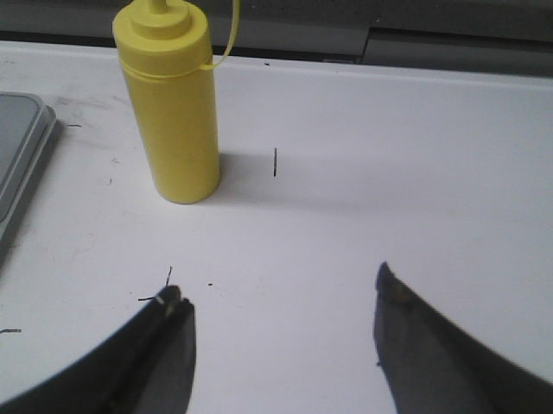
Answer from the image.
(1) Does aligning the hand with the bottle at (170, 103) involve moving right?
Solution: No.
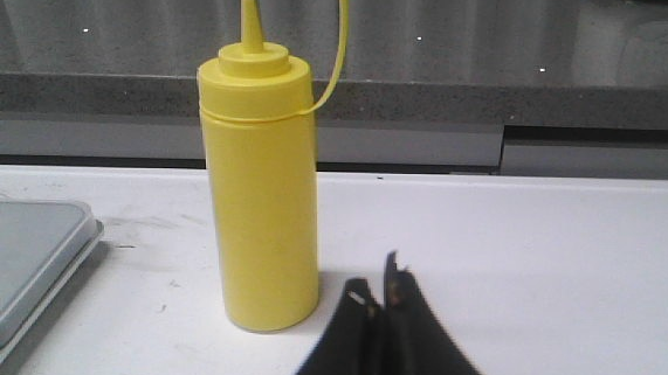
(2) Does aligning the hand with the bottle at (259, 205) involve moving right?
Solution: No.
